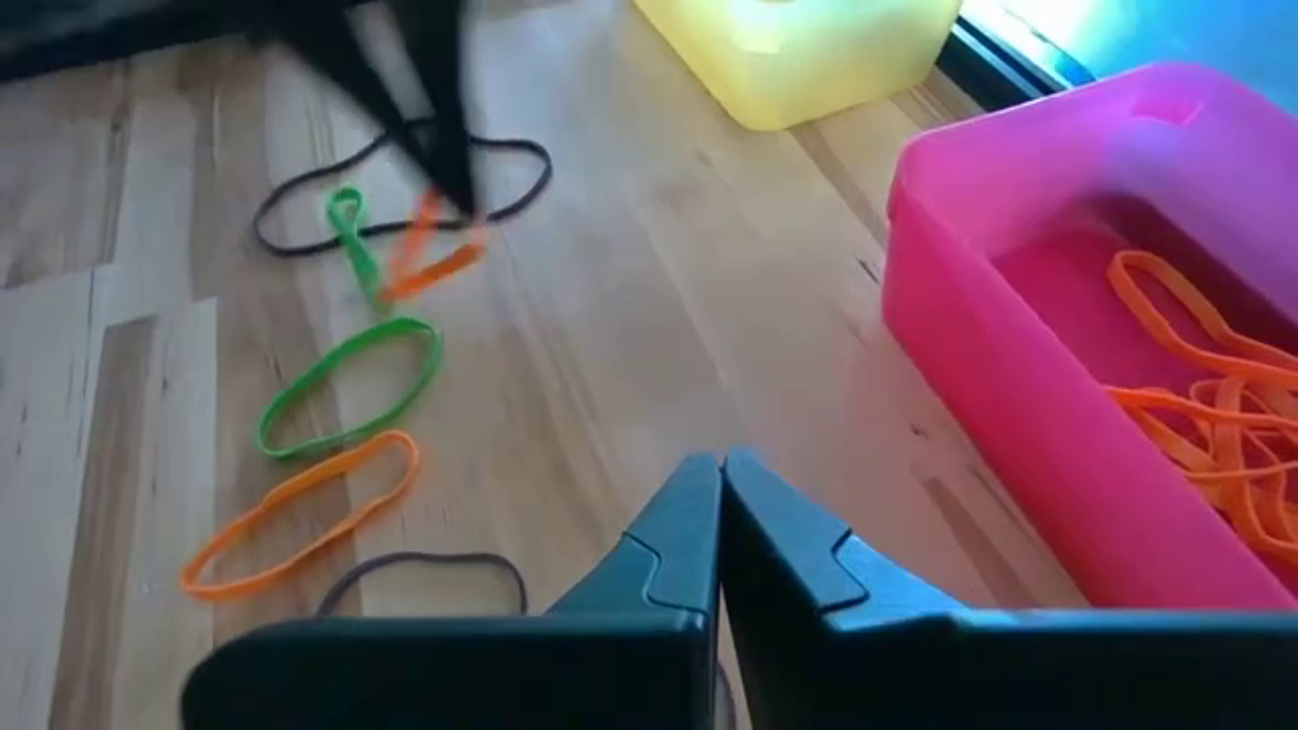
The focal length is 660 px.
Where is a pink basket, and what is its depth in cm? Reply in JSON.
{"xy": [1142, 163], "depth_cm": 24.7}
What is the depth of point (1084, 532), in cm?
18.2
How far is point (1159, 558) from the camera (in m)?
0.16
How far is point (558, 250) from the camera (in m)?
0.28
